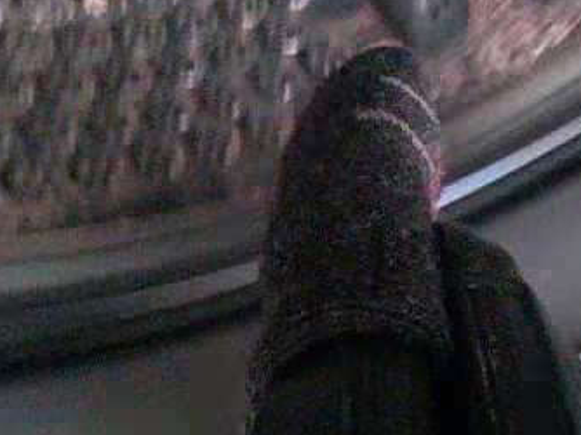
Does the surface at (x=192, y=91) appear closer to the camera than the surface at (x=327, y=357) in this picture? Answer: No
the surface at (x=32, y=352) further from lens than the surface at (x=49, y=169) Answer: No
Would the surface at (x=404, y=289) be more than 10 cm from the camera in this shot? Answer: No
